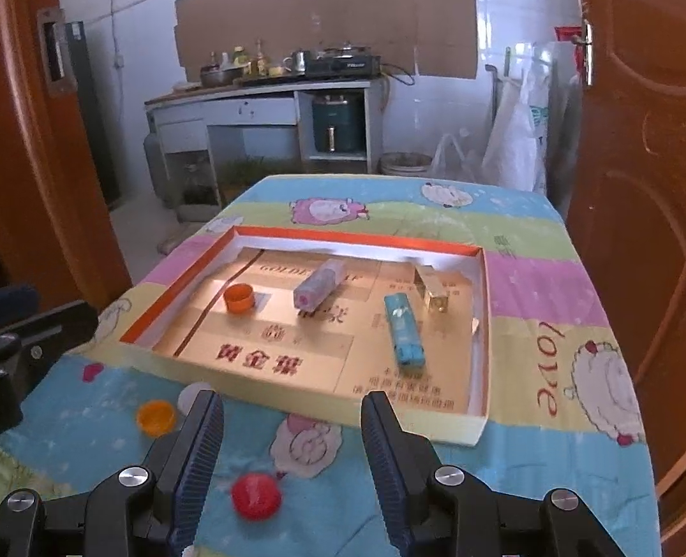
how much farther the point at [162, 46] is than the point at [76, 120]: 177 centimeters
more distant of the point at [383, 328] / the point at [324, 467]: the point at [383, 328]
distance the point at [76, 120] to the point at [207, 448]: 39 centimeters
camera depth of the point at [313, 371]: 31 centimeters
